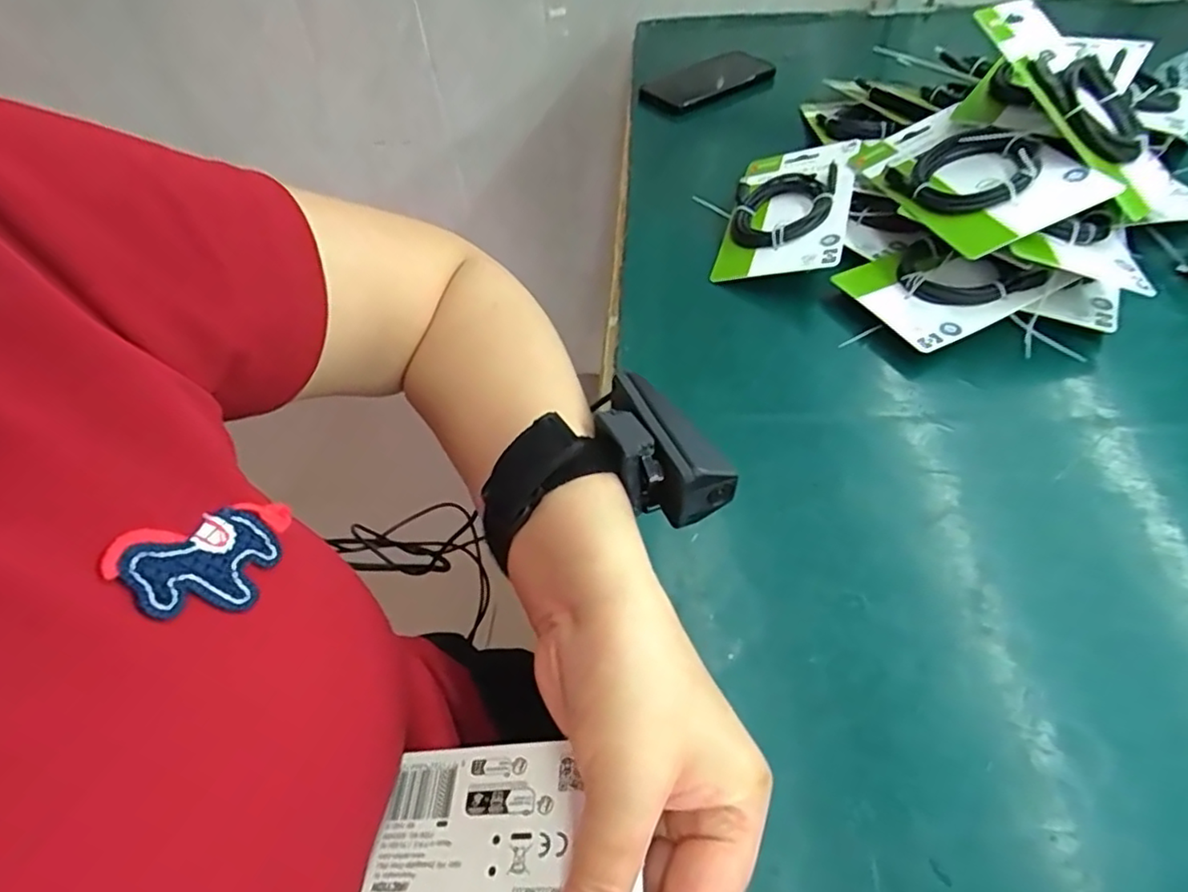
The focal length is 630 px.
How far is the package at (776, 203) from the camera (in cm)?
53.5
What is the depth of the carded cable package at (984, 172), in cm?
47.2
